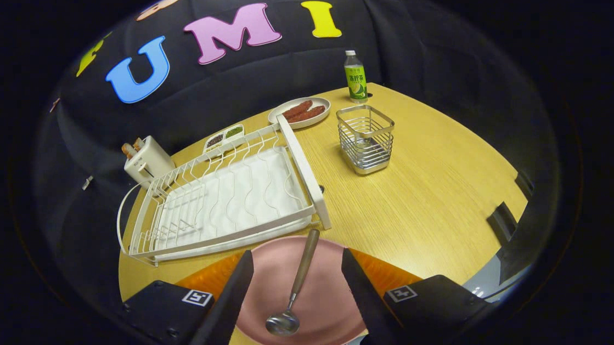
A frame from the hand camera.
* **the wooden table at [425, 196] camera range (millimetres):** 237
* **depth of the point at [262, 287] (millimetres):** 181
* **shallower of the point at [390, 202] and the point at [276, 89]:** point at [390, 202]
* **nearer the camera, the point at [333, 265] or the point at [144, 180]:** point at [333, 265]
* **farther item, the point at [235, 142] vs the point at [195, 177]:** point at [195, 177]
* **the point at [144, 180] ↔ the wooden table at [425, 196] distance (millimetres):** 672
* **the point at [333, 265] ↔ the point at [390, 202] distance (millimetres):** 136
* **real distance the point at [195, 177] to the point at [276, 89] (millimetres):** 511
